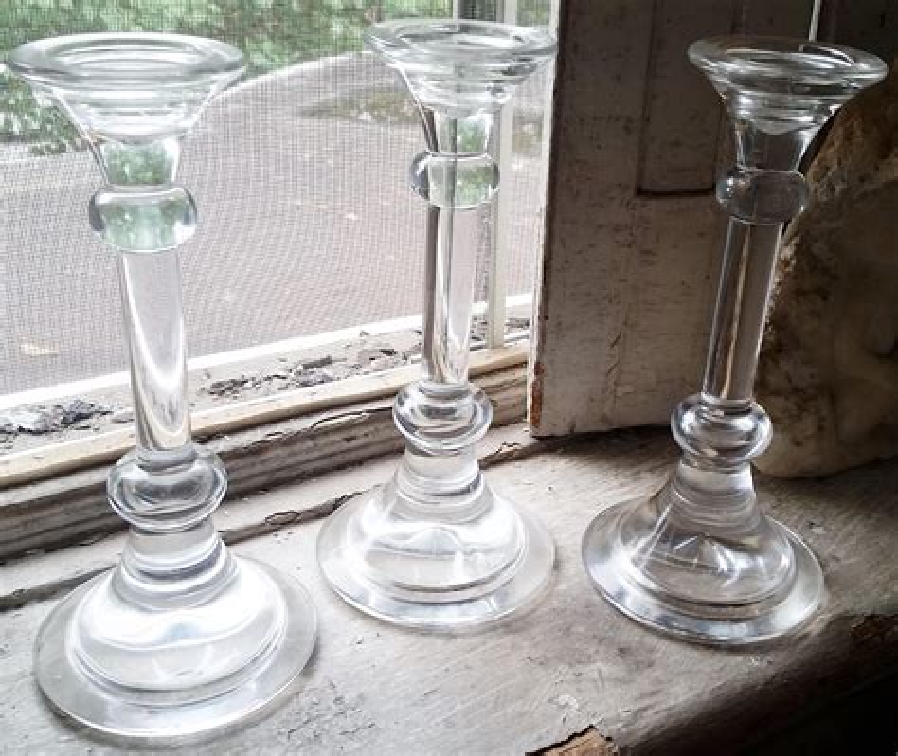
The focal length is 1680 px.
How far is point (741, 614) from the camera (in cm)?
62.4
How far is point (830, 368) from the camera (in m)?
0.690
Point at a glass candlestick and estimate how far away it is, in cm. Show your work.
Position in the image: (169, 484)
Endpoints: (129, 35), (180, 734)
Apparent span = √((180 − 129)² + (734 − 35)²) = 701 px
Physical span ≈ 23.7 cm
Depth = focal length × physical span / apparent span = 1680 × 23.7 / 701 = 56.8 cm
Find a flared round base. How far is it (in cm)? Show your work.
Position in the image: (177, 656)
Endpoints: (38, 679), (315, 633)
Apparent span = √((315 − 38)² + (679 − 633)²) = 281 px
Physical span ≈ 9.6 cm
Depth = focal length × physical span / apparent span = 1680 × 9.6 / 281 = 57.4 cm
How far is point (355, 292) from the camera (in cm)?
71.2
